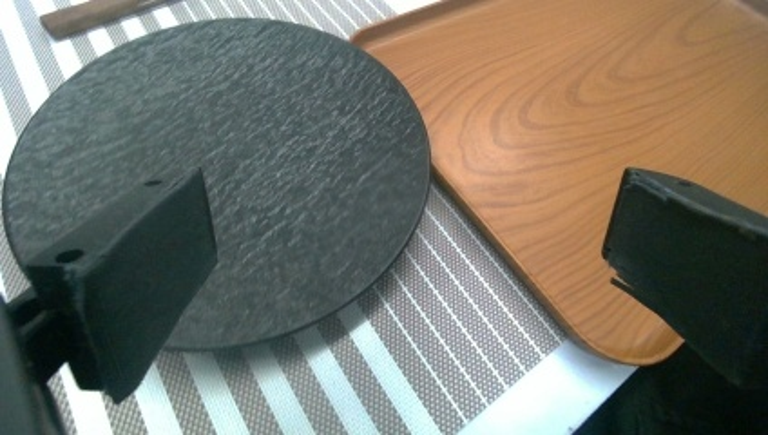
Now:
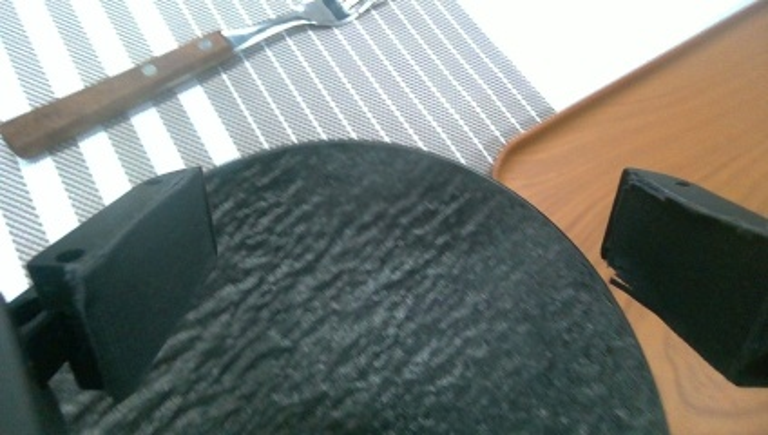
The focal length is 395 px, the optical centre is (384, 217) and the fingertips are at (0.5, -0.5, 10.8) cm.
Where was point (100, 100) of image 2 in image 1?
[102, 6]
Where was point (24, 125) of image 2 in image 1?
[53, 17]
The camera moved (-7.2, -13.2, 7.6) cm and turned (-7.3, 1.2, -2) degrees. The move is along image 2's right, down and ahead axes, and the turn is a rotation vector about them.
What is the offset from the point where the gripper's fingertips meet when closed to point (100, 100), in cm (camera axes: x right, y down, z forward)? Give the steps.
Match in image 1: (102, 6)
Lens distortion: small
With the camera's turn undone = (102, 6) rotated by (7.3, -1.2, 2) degrees = (74, -79)
Shift in y = -79 - 100 = -179 px
Pixels from centre = -79 - 217 = -296 px
Depth = (focal length * move down - pixels from centre * move ahead) / shift = (395 * (-13.2) - (-296) * 7.6) / (-179) = (-5214 - (-2249.6)) / (-179) = -2964.4 / (-179) = 16.6 cm
Right of the camera: about -12.1 cm
Down from the camera: about -5.0 cm
From the fingertips = (right, down, depth) - fingertips = (-12.1, -5.0, 16.6) - (0.5, -0.5, 10.8) = (-12.6, -4.5, 5.8) cm
Between the fingers? no
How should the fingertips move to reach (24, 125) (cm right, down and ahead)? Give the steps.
Match in image 1: (53, 17)
Lens distortion: small
With the camera's turn undone = (53, 17) rotated by (7.3, -1.2, 2) degrees = (20, -69)
Shift in y = -69 - 125 = -194 px
Pixels from centre = -69 - 217 = -286 px
Depth = (focal length * move down - pixels from centre * move ahead) / shift = (395 * (-13.2) - (-286) * 7.6) / (-194) = (-5214 - (-2173.6)) / (-194) = -3040.4 / (-194) = 15.7 cm
Right of the camera: about -14.5 cm
Down from the camera: about -3.7 cm
From the fingertips = (right, down, depth) - fingertips = (-14.5, -3.7, 15.7) - (0.5, -0.5, 10.8) = (-15.0, -3.2, 4.9) cm
Between the fingers? no
